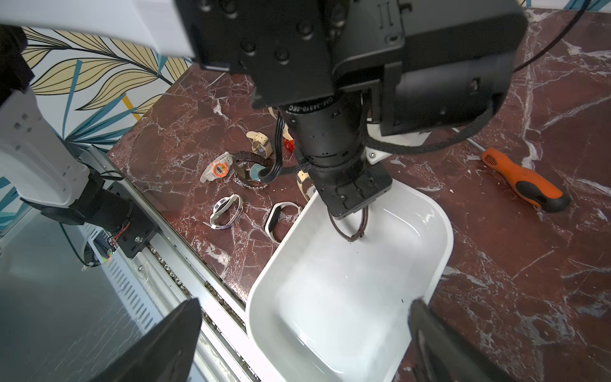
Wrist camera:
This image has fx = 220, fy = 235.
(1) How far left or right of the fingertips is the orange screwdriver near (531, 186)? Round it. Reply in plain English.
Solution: The arm's lateral step to align the jaws with the orange screwdriver near (531, 186) is 29 cm right.
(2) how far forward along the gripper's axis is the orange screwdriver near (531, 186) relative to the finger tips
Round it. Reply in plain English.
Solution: Measured along the approach axis, the fingertips are short of the orange screwdriver near (531, 186) by 18 cm.
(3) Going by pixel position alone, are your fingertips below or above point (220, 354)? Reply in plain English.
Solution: In the picture, the fingertips are above point (220, 354).
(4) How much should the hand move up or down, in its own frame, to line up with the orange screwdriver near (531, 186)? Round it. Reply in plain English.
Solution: The up/down offset of the orange screwdriver near (531, 186) from the tool axis, in the gripper's frame, is 3 cm down.
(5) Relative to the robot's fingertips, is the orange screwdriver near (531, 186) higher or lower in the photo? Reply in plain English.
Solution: In the photo, the orange screwdriver near (531, 186) appears higher than the robot's fingertips.
